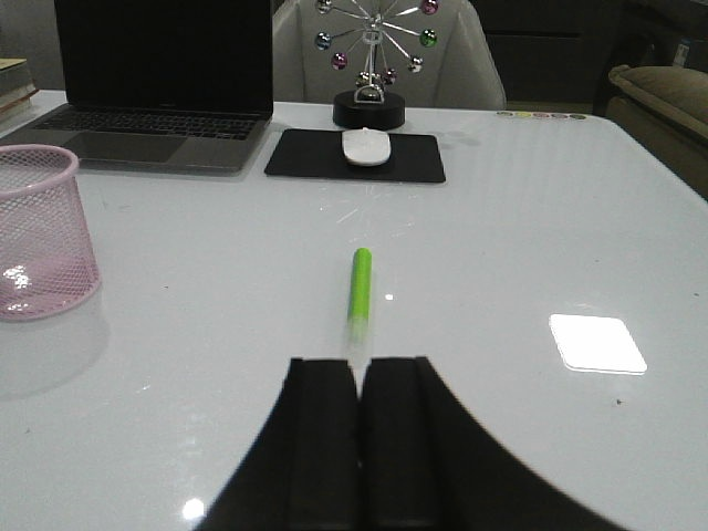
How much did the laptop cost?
I can't tell the laptop's price from the photo.
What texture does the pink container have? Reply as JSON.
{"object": "pink container", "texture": "mesh"}
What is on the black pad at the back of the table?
A white computer mouse
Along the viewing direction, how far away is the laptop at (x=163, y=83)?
78.0 cm or so.
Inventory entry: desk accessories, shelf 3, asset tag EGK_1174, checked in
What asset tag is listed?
EGK_1174
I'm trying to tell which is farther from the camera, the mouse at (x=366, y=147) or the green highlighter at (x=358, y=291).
That would be the mouse.
